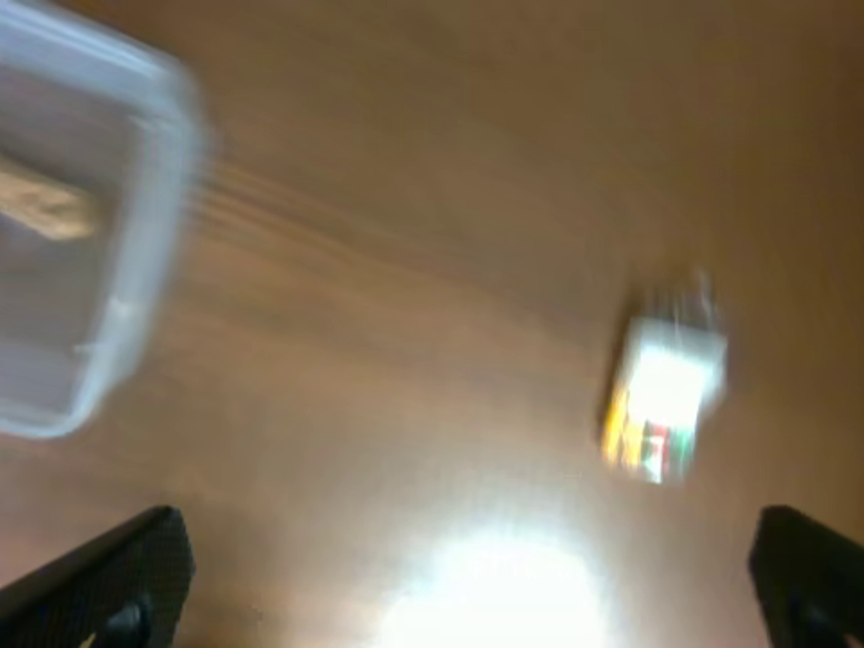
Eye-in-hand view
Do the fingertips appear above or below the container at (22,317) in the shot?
below
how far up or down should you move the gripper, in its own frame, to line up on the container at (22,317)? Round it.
down 3 inches
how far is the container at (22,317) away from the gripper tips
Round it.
15 inches
